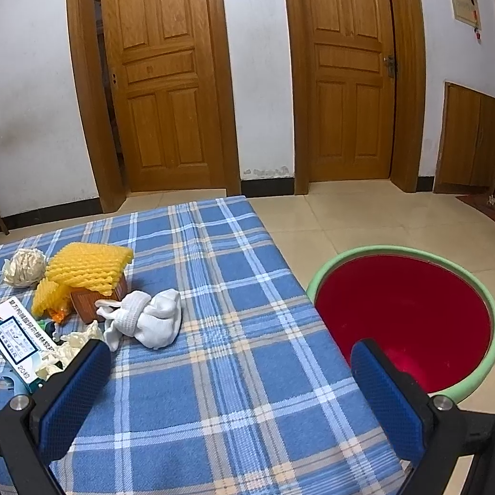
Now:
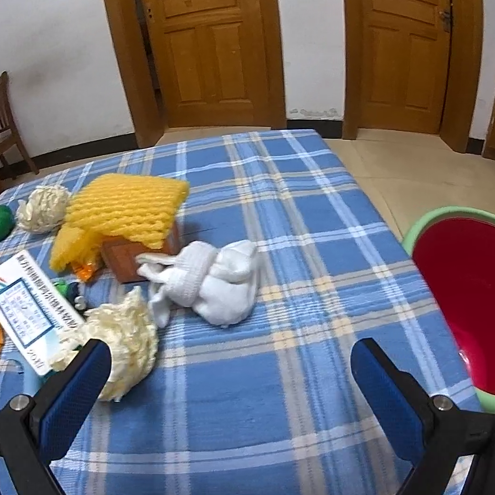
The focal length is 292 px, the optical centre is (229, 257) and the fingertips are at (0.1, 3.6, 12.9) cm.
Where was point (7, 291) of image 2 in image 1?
[3, 325]
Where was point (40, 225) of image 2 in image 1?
[22, 281]
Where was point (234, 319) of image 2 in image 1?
[162, 343]
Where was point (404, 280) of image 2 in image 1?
[296, 310]
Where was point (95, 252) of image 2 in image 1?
[66, 301]
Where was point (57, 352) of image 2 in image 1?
[40, 366]
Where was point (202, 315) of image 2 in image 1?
[140, 341]
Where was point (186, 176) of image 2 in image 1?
[136, 242]
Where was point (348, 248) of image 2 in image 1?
[254, 291]
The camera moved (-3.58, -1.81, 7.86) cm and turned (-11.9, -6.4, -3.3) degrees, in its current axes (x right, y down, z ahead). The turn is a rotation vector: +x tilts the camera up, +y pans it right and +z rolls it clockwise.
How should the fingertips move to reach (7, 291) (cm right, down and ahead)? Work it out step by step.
Same point in image 1: (3, 325)
Lens distortion: too large to triangulate
Depth by eye ≈ 15.9 cm
Right of the camera ≈ -15.4 cm
Down from the camera ≈ 2.3 cm
Offset = (right, down, depth) - fingertips = (-15.4, 2.3, 15.9) - (0.1, 3.6, 12.9) = (-15.5, -1.3, 3.0) cm
Between the fingers? no
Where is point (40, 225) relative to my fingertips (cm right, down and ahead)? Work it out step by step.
Same point in image 1: (22, 281)
Lens distortion: too large to triangulate
Depth by eye ≈ 27.3 cm
Right of the camera ≈ -20.9 cm
Down from the camera ≈ -3.6 cm
Offset = (right, down, depth) - fingertips = (-20.9, -3.6, 27.3) - (0.1, 3.6, 12.9) = (-21.0, -7.2, 14.4) cm
Between the fingers? no
